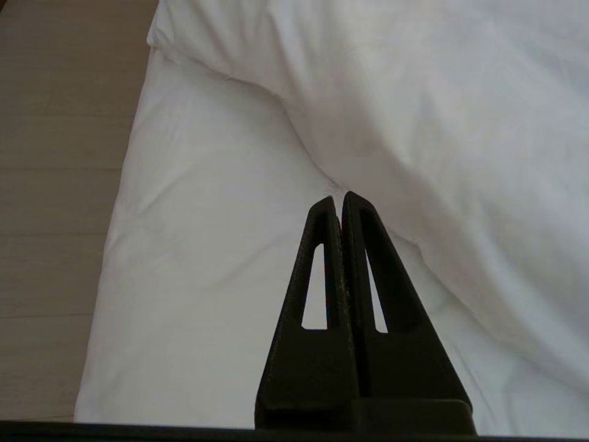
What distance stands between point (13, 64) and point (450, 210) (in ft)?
4.514

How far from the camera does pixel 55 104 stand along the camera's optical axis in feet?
3.681

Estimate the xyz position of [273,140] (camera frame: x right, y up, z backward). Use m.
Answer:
(-0.020, 0.077, -0.386)

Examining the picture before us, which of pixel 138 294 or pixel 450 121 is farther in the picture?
pixel 138 294

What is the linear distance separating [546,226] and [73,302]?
0.878 metres

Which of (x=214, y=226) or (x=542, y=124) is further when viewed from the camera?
(x=214, y=226)

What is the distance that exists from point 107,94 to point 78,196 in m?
0.351

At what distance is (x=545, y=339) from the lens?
0.879 ft

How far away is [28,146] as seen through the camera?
1041 mm

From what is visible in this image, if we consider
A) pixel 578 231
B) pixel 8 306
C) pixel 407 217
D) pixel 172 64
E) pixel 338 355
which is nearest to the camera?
pixel 338 355

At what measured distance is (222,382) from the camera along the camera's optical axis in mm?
267

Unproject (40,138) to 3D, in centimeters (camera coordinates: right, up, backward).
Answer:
(-66.3, 21.6, -105.7)

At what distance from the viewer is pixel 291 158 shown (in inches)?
14.78

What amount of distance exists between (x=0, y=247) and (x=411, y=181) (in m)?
0.959

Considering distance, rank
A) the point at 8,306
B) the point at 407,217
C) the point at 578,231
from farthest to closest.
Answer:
the point at 8,306 → the point at 407,217 → the point at 578,231

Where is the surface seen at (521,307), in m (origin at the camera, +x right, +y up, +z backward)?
(0.156, -0.060, -0.269)

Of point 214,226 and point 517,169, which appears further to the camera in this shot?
point 214,226

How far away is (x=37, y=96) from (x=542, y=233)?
129.4 cm

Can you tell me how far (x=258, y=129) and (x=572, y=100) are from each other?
10.19 inches

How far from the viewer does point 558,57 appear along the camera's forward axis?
0.301 metres

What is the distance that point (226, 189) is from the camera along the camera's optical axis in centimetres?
35.3

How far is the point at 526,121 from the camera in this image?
0.818 ft

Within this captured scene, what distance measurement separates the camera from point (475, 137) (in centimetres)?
24.3
